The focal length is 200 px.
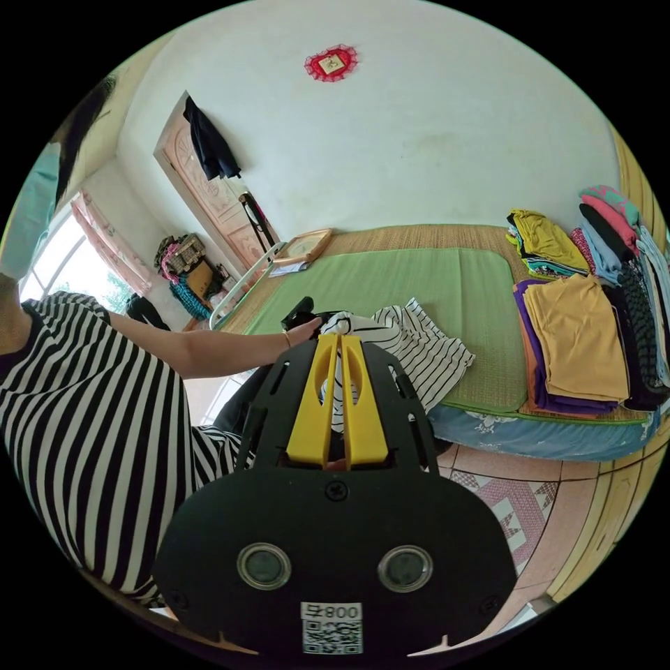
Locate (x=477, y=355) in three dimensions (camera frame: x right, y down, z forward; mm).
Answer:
(416, 44, 505)

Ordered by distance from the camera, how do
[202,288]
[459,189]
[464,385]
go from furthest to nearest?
1. [202,288]
2. [459,189]
3. [464,385]

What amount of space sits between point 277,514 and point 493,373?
2.025ft

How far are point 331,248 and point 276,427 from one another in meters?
1.377

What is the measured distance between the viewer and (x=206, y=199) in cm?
157.9

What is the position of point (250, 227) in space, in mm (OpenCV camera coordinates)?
(-921, -1187, 1737)

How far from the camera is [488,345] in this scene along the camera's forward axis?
1.658ft

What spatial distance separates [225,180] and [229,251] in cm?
108.8

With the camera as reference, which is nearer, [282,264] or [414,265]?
[414,265]

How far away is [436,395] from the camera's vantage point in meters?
0.476

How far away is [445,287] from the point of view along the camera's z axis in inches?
27.78

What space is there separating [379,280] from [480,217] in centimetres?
76.5

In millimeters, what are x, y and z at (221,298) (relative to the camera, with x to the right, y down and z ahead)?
(-1655, -598, 2447)

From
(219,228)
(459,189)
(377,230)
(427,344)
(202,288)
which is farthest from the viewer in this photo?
(202,288)

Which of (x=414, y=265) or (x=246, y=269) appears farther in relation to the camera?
(x=246, y=269)

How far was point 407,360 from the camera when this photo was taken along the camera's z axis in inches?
22.50

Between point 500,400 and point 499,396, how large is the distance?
10 millimetres

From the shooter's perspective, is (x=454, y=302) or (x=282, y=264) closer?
(x=454, y=302)

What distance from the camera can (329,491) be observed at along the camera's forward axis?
46 mm

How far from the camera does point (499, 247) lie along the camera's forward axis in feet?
2.350

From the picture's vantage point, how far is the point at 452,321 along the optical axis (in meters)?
0.607

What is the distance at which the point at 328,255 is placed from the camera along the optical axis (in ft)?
3.986

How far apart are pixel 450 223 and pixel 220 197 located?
2122 mm
